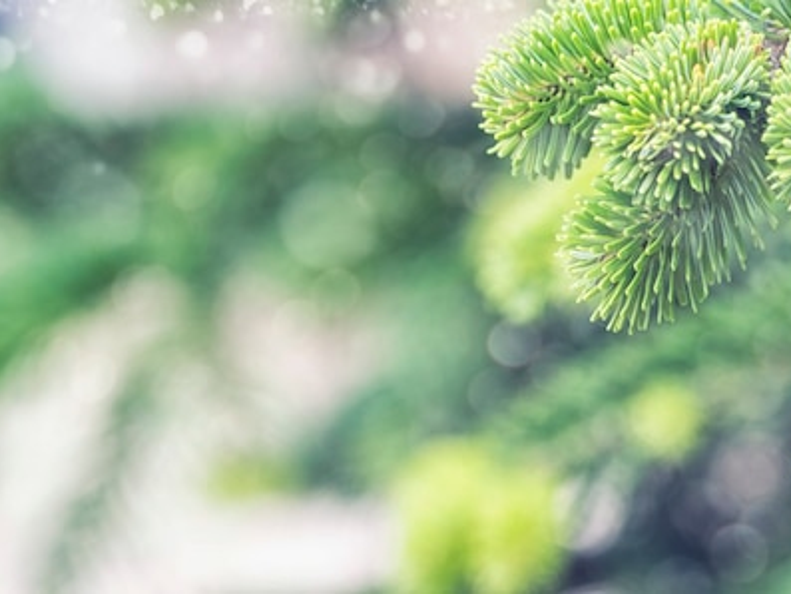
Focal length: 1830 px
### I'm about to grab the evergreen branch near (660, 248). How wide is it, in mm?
36 millimetres

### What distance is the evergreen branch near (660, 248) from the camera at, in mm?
427 millimetres

